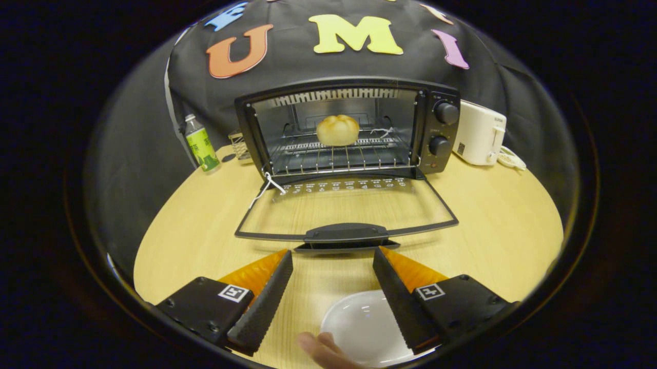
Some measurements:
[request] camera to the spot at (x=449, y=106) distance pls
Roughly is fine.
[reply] Approximately 6 inches
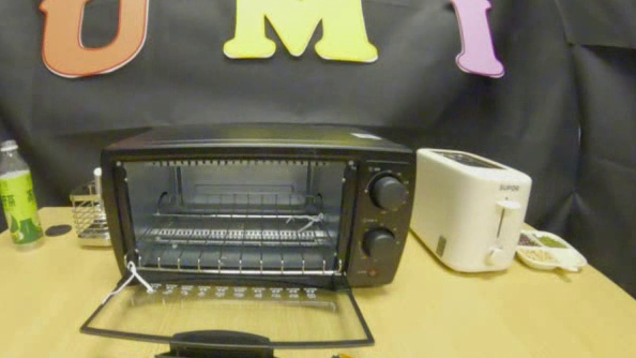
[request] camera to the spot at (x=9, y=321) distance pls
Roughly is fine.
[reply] Approximately 10 inches
